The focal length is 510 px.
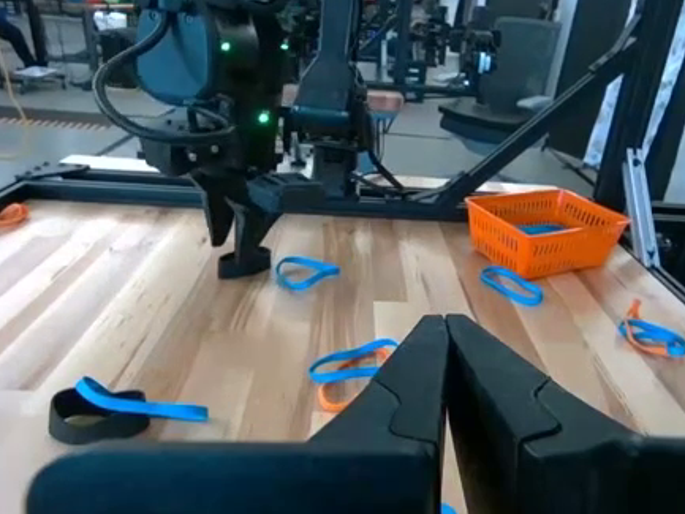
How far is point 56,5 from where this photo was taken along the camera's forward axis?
496.2cm

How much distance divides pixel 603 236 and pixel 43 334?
52.0 centimetres

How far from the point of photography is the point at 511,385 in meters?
0.070

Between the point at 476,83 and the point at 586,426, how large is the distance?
1.649m

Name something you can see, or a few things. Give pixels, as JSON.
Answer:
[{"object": "blue band", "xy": [307, 272]}]

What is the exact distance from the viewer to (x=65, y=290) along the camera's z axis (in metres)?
0.469

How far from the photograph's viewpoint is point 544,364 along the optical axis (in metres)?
0.388

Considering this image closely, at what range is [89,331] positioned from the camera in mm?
414

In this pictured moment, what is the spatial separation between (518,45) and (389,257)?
195.2 centimetres

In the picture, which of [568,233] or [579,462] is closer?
[579,462]

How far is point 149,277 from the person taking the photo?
49.4 cm

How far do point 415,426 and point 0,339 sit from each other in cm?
43.1

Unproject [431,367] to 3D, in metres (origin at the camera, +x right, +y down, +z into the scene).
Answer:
(0.014, 0.017, 0.077)

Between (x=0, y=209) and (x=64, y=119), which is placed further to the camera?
(x=64, y=119)

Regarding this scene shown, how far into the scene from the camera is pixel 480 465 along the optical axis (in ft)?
0.247

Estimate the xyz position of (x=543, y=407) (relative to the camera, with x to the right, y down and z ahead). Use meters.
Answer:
(0.026, 0.019, 0.063)

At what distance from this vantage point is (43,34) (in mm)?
4948
